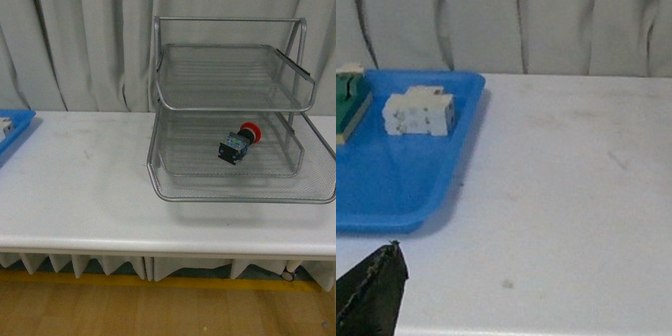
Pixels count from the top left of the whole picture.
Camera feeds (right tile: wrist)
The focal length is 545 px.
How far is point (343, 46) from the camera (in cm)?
78.5
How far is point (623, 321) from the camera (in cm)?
42.0
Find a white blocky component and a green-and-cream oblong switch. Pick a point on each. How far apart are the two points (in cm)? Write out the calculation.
White blocky component: at (419, 111), depth: about 63.7 cm
Green-and-cream oblong switch: at (337, 108), depth: about 65.1 cm
Gap in the image plane: about 10.3 cm
Depth gap = 65.1 - 63.7 = 1.4 cm
Total distance = sqrt(gap in the image plane^2 + depth gap^2) = sqrt(10.3^2 + 1.4^2) = 10.4 cm
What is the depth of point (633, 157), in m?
0.624
